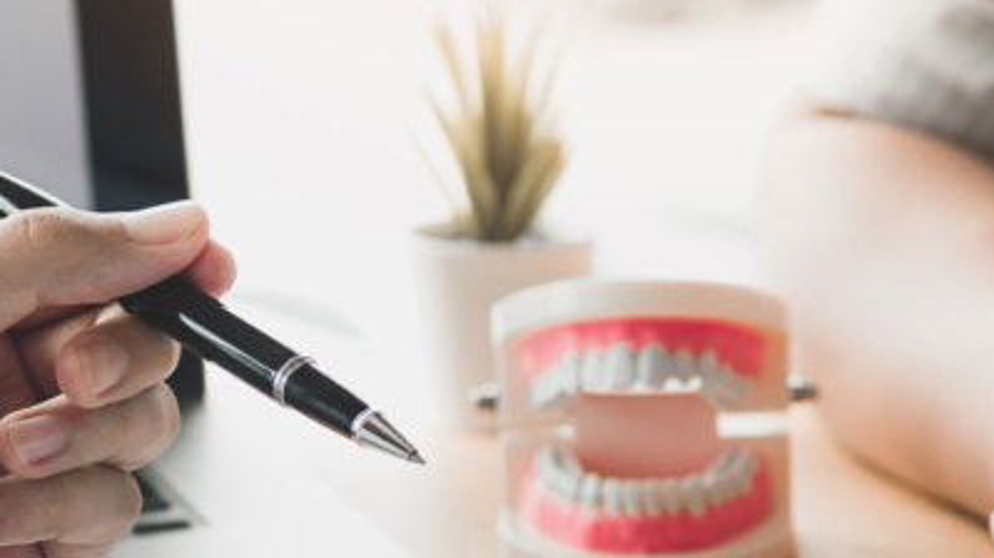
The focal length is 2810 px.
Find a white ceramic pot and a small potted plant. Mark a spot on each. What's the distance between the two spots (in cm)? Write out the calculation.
White ceramic pot: pixel (469, 305), depth: about 91.3 cm
Small potted plant: pixel (489, 205), depth: about 92.7 cm
Offset in the image plane: about 3.4 cm
Depth offset = 92.7 - 91.3 = 1.4 cm
Distance = sqrt(offset in the image plane^2 + depth offset^2) = sqrt(3.4^2 + 1.4^2) = 3.7 cm
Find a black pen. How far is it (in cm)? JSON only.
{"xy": [215, 330], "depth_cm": 66.2}
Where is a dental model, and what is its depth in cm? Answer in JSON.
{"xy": [643, 437], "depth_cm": 78.3}
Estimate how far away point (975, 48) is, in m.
0.964
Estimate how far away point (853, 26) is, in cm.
99.0
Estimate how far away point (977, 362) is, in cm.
81.4
